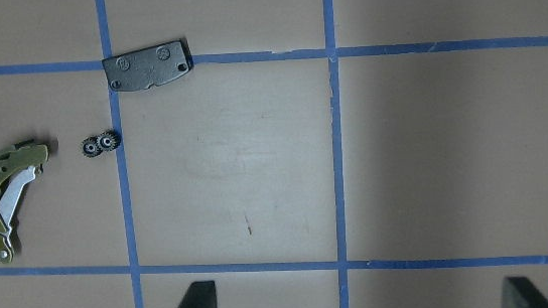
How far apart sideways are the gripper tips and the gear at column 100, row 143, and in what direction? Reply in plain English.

For the gear at column 100, row 143: 25.3 cm left.

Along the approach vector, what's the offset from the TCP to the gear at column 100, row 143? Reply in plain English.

Close to 34.5 cm.

